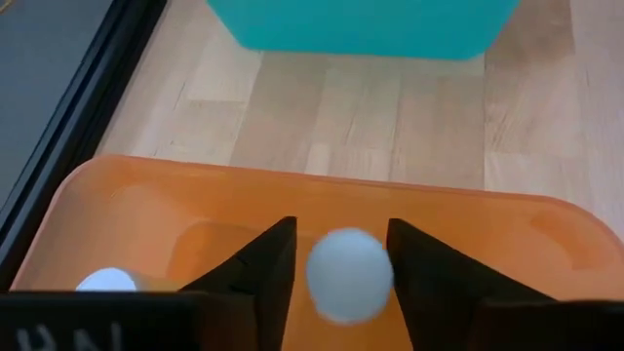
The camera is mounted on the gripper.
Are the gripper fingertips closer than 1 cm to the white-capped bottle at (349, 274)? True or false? false
